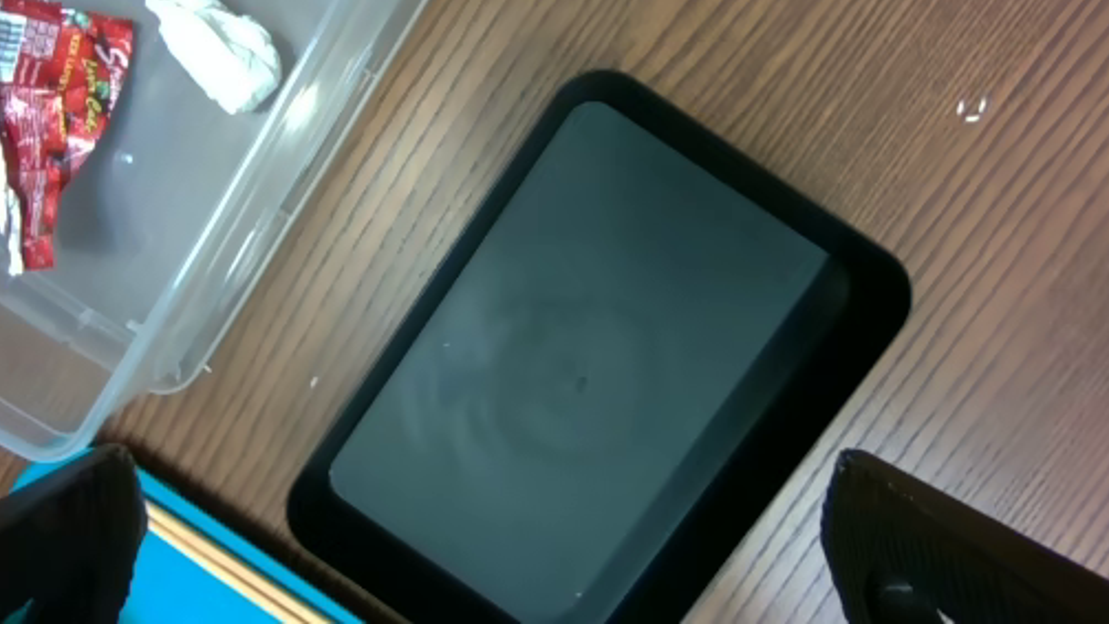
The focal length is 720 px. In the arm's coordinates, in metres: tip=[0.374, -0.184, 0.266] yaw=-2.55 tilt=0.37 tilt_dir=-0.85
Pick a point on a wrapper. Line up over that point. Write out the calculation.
Wrapper: pixel (51, 104)
Going straight down, the gripper lands at: (507, 258)
Gap right in the picture ~ -0.223 m
Gap up in the picture ~ 0.075 m
Picture right, in the arm's axes = (cos(yaw), sin(yaw)) = (cos(-2.55), sin(-2.55)) = (-0.830, -0.558)
Picture up, in the arm's axes = (-sin(yaw), cos(yaw)) = (0.558, -0.830)
Move = gap right * picture right + gap up * picture up = -0.223 * (-0.830, -0.558) + 0.075 * (0.558, -0.830) = (0.227, 0.062) m
Target = tip + move = (0.374, -0.184) + (0.227, 0.062) = (0.601, -0.122) m
Distance to move = sqrt(0.227**2 + 0.062**2) = 0.235 m
Lined up before moving (within 0.02 m)? 0.235 >= 0.02, so no
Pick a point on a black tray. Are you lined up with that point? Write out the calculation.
Black tray: pixel (596, 360)
Going straight down, the gripper lands at: (507, 258)
Gap right in the picture ~ 0.046 m
Gap up in the picture ~ -0.051 m
Picture right, in the arm's axes = (cos(yaw), sin(yaw)) = (cos(-2.55), sin(-2.55)) = (-0.830, -0.558)
Picture up, in the arm's axes = (-sin(yaw), cos(yaw)) = (0.558, -0.830)
Move = gap right * picture right + gap up * picture up = 0.046 * (-0.830, -0.558) + (-0.051) * (0.558, -0.830) = (-0.067, 0.017) m
Target = tip + move = (0.374, -0.184) + (-0.067, 0.017) = (0.307, -0.167) m
Distance to move = sqrt((-0.067)**2 + 0.017**2) = 0.069 m
Lined up (within 0.02 m)? 0.069 >= 0.02, so no
